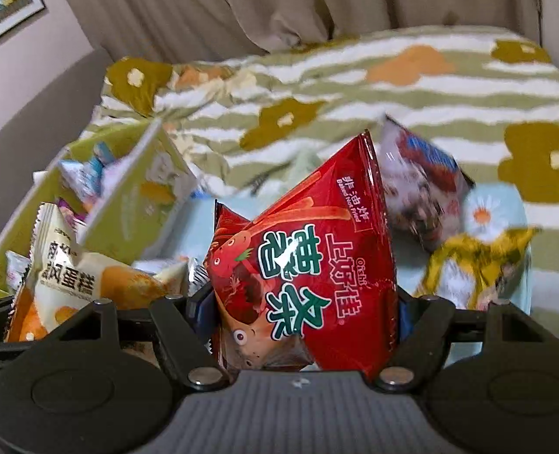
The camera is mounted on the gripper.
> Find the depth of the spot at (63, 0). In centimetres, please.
Roughly 114.9 centimetres.
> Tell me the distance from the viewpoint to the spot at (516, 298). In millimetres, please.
191 millimetres, roughly.
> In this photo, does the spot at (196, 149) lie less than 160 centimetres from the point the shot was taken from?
yep
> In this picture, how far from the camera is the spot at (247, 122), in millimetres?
923 millimetres, roughly.
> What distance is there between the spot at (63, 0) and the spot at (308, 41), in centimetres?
roughly 141.3 centimetres
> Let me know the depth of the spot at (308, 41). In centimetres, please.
Around 115.2 centimetres.
